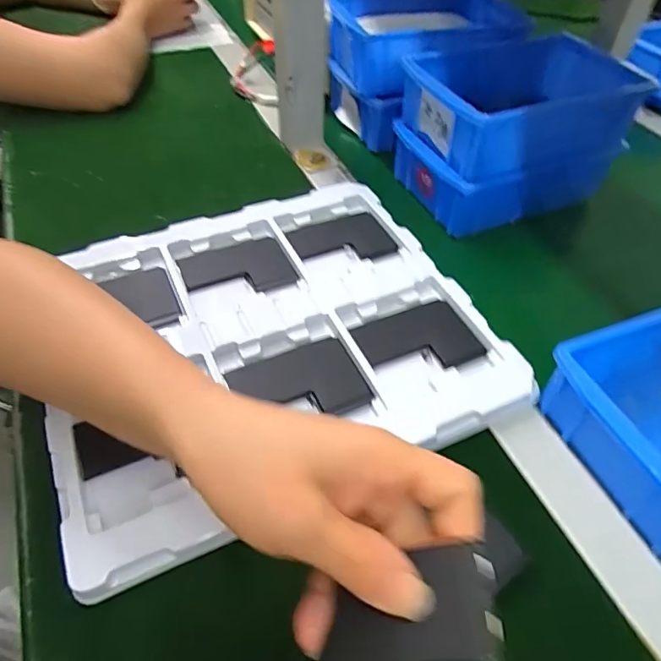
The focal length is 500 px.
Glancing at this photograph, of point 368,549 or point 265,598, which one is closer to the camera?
point 368,549

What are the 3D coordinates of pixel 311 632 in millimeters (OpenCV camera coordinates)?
(-8, 121, 201)

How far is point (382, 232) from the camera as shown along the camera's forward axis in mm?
473

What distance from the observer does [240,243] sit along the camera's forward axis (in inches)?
18.13

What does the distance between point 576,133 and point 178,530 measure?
450 millimetres

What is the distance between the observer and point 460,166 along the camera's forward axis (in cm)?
44.8

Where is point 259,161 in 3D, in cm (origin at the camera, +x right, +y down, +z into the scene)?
(-8.7, -20.6, 61.2)

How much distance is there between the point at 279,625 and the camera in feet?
0.905

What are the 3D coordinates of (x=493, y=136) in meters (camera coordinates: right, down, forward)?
(0.135, -0.161, 0.418)

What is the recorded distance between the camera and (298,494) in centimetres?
17.8

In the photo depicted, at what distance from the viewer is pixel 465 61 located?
519 millimetres

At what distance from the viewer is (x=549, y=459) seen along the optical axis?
0.343 metres

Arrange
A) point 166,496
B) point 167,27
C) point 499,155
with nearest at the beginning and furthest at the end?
point 166,496
point 499,155
point 167,27

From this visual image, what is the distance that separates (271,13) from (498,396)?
2.297 feet

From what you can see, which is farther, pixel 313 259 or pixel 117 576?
pixel 313 259

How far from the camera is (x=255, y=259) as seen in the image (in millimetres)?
446

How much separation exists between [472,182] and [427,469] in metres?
0.322

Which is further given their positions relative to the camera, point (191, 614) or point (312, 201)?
point (312, 201)

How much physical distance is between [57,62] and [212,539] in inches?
23.90

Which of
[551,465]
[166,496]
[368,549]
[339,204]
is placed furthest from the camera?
[339,204]

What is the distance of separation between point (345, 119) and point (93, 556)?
0.545 m

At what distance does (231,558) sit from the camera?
0.291 meters

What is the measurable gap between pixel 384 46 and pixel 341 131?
137mm
